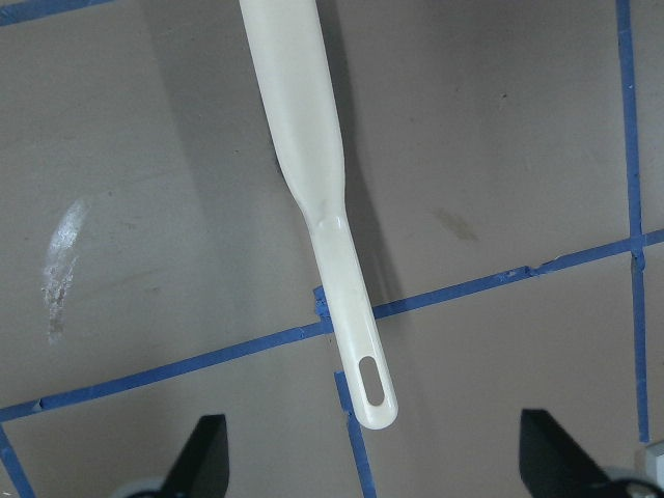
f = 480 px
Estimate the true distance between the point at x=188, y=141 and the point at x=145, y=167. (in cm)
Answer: Around 3.1 centimetres
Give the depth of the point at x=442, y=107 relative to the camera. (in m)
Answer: Around 0.324 metres
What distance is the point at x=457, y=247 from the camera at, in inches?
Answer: Around 13.8 inches
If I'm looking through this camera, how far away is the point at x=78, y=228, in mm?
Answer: Around 307 millimetres
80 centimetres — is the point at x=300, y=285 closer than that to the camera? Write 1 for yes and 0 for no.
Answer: 1
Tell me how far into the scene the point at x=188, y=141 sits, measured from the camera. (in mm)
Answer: Around 304 millimetres
